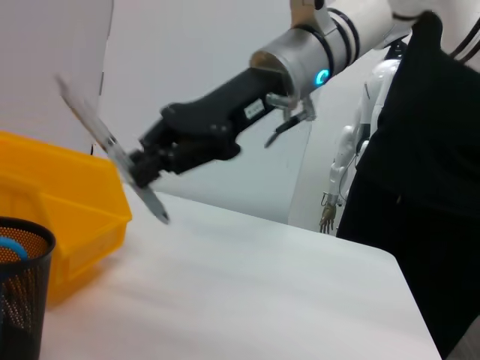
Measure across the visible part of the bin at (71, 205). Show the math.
Physical span ≈ 17.8 cm
Edge pixels: (29, 138), (100, 271)
Span in the image = √((100 − 29)² + (271 − 138)²) = 151 px
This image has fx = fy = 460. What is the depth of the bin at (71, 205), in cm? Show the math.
Distance from the camera = focal length × physical span / span in the image = 460 × 17.8 / 151 = 54.2 cm
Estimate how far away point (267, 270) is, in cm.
62.2
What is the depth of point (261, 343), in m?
0.452
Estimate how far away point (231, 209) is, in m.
0.873
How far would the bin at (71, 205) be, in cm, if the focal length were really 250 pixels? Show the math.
Distance from the camera = focal length × physical span / span in the image = 250 × 17.8 / 151 = 29.5 cm
